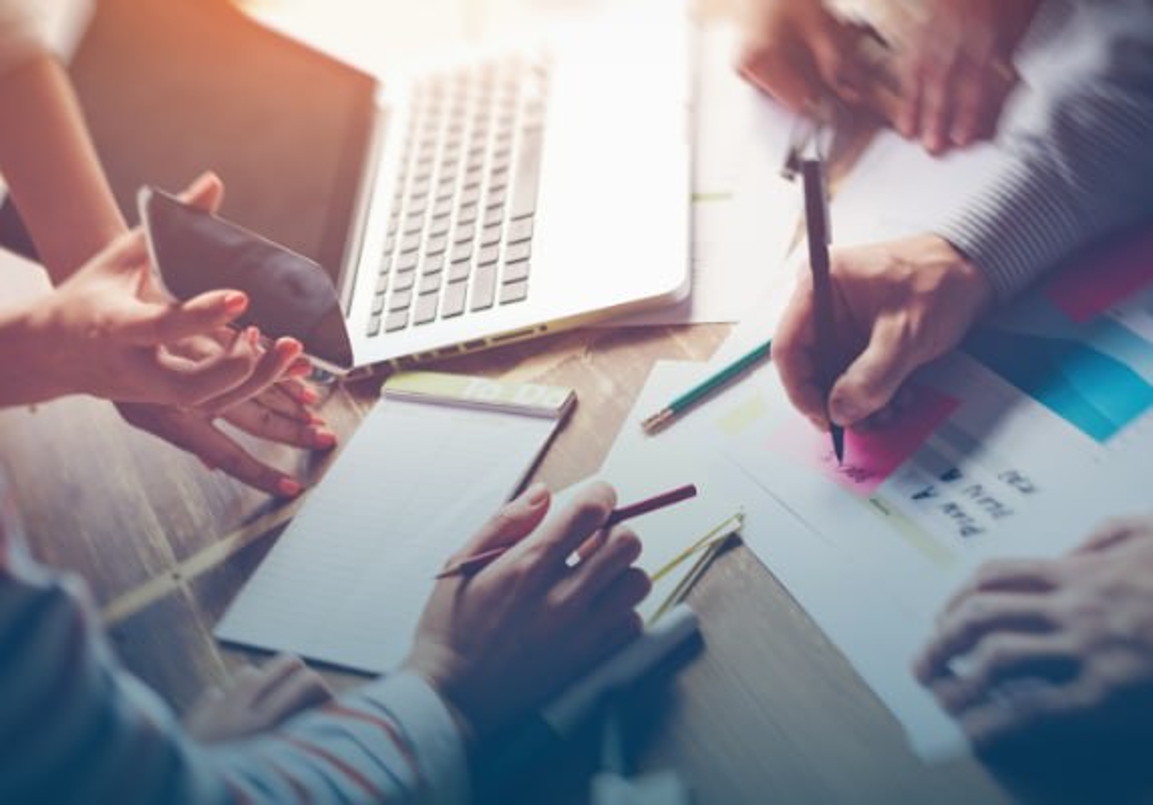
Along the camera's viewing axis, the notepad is 28 inches out.
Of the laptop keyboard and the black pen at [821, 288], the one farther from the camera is the laptop keyboard.
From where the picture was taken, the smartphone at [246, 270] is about 28 inches away.
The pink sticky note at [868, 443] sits 26 inches from the camera.
